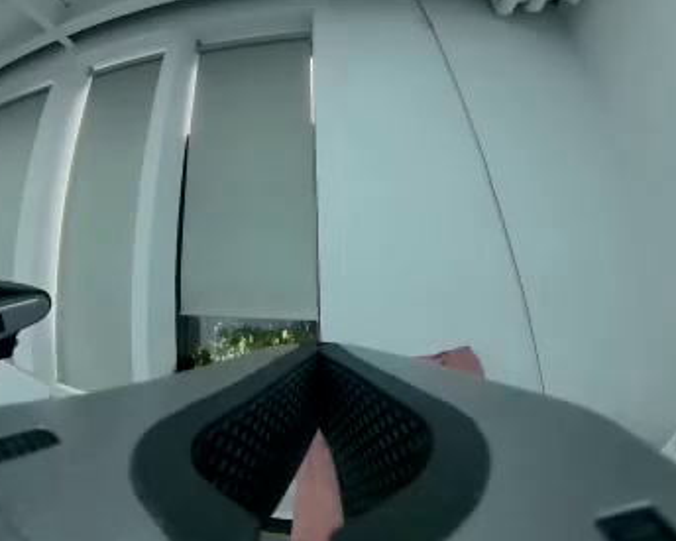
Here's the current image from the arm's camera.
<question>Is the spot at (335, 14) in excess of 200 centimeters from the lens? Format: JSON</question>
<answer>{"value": false}</answer>
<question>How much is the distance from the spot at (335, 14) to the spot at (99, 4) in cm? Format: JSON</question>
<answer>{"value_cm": 149.1}</answer>
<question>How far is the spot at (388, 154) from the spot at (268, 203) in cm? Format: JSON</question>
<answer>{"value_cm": 61.4}</answer>
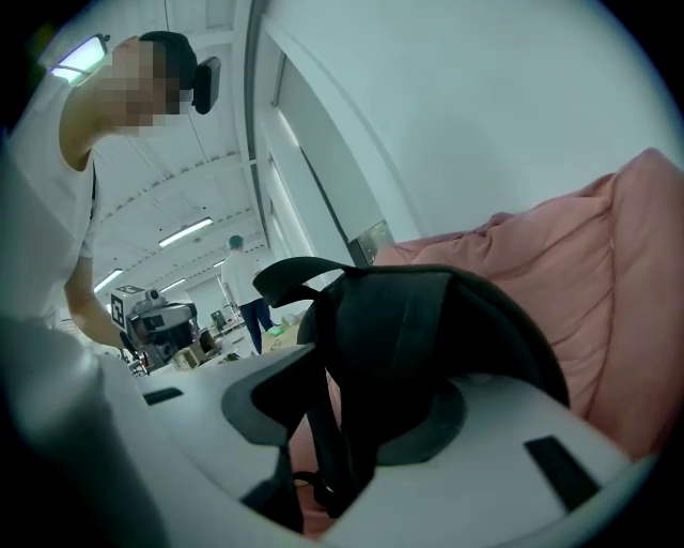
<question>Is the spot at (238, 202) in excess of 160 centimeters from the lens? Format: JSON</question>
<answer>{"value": true}</answer>
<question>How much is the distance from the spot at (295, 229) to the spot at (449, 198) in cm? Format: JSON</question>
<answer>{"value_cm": 193.1}</answer>
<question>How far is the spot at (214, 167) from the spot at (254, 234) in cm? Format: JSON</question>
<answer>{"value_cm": 258.8}</answer>
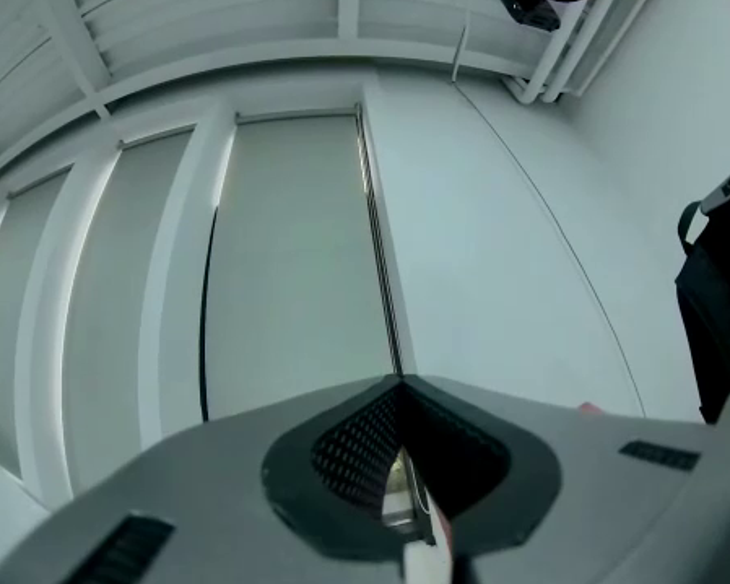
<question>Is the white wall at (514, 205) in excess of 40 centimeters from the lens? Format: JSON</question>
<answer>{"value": true}</answer>
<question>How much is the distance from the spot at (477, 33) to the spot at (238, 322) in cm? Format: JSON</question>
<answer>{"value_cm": 203.8}</answer>
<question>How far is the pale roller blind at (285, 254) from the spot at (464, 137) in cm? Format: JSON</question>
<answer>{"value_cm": 98.6}</answer>
